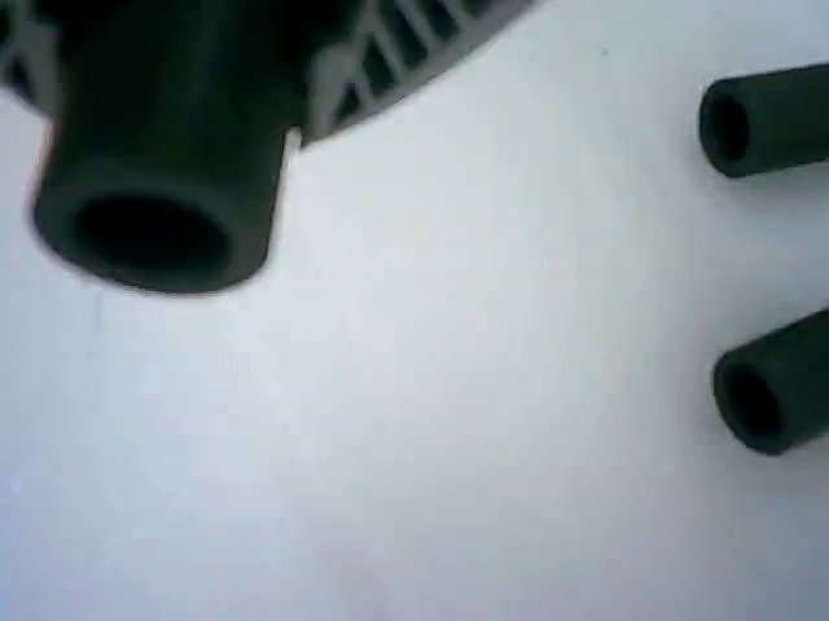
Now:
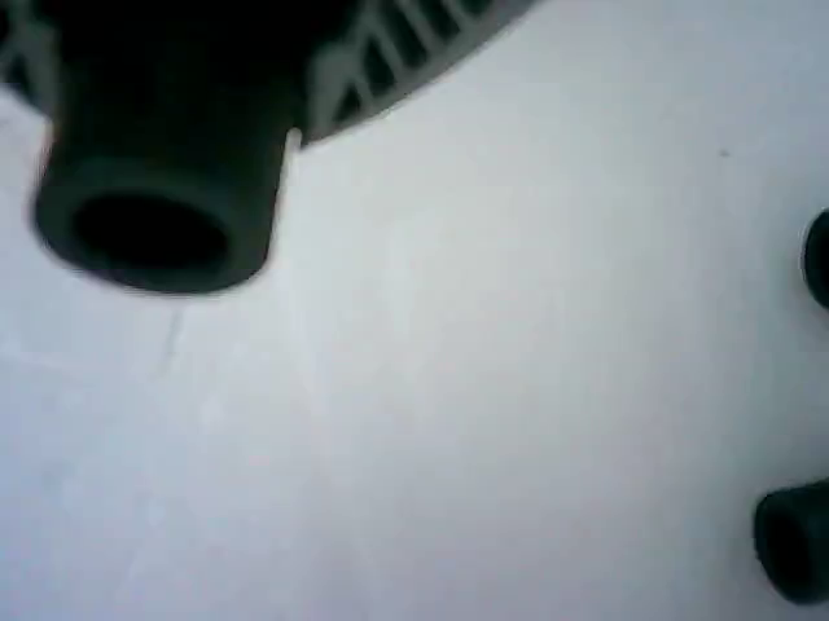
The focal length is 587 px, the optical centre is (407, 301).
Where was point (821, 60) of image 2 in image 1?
out of view
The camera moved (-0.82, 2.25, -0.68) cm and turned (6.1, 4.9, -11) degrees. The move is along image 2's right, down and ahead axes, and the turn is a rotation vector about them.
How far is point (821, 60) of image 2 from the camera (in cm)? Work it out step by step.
In image 1: out of view, so can't triangulate
Estimated depth ≈ 19.0 cm
